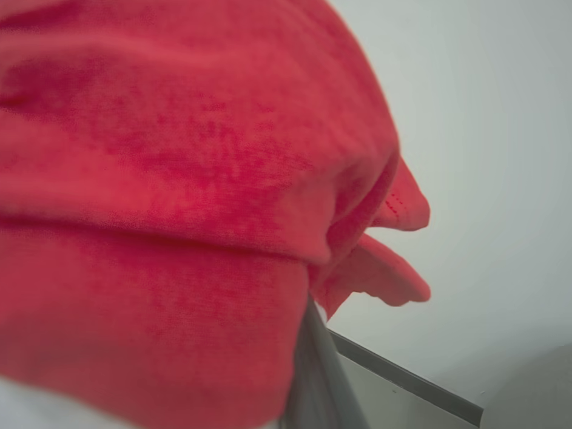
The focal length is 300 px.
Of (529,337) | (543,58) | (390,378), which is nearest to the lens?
(543,58)

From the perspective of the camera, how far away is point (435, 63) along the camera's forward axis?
44.7 cm

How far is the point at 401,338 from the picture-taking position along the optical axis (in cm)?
60.6

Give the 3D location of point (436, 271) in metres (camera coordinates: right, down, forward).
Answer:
(0.270, 0.102, 0.531)

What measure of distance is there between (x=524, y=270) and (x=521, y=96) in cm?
25.7

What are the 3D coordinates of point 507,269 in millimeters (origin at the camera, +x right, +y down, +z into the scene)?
(355, 87, 472)

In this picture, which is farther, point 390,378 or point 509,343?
point 390,378

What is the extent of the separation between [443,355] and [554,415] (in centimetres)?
23.1

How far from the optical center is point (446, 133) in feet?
1.530

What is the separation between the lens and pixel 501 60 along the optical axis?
406 mm

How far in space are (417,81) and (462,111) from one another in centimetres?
8.0

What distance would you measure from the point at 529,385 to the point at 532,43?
478 millimetres

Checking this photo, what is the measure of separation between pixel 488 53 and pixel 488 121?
0.088 metres

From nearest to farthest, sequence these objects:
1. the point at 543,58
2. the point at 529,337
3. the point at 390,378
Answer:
the point at 543,58, the point at 529,337, the point at 390,378

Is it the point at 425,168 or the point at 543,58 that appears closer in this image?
the point at 543,58

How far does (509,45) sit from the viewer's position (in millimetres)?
395

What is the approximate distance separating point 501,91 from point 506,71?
0.98 inches

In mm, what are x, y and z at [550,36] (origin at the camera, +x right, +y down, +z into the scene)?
(324, -219, 370)

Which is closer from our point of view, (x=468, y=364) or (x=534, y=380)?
(x=534, y=380)

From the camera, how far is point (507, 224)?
0.457m

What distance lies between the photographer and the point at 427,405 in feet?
1.963

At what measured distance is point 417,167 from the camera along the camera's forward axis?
1.645 feet

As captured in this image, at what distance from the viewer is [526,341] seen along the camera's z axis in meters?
0.484
